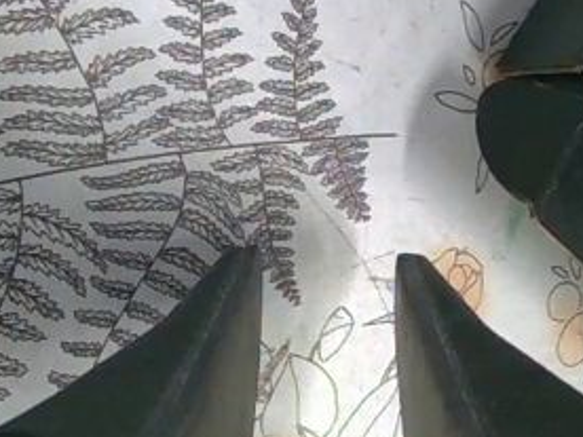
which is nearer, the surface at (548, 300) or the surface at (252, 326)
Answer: surface at (252, 326)
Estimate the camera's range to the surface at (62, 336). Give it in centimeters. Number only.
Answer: 14.2
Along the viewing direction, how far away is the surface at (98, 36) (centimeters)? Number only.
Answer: 13.6
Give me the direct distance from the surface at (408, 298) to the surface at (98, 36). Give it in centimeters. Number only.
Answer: 6.0
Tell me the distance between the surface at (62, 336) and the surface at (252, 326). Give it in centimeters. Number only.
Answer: 3.2
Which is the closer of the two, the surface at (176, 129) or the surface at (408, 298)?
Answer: surface at (408, 298)
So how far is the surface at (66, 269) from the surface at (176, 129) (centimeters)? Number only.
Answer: 2.7
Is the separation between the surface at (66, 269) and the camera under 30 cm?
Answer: yes
